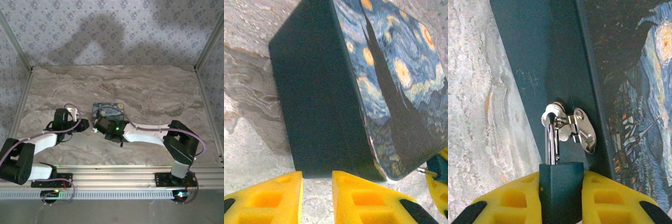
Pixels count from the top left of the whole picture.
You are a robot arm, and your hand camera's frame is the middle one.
Is the padlock at [444, 170] positioned to the left or right of the gripper in this frame? Return JSON.

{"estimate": "right"}

How deep is the padlock at [444, 170] relative to the fingertips, in the gripper's pointing direction in cm? Return JSON.

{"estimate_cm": 4.5}

